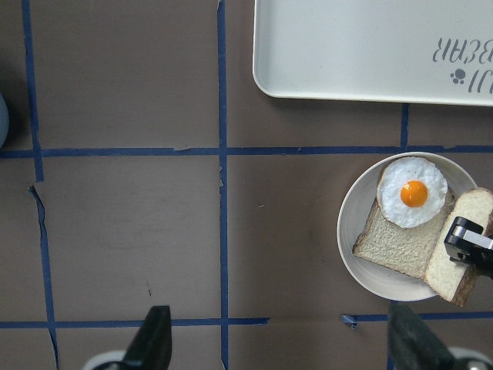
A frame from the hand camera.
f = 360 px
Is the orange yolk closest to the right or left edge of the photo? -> right
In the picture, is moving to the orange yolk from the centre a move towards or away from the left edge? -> away from
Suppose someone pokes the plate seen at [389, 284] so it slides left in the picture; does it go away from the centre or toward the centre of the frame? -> toward the centre
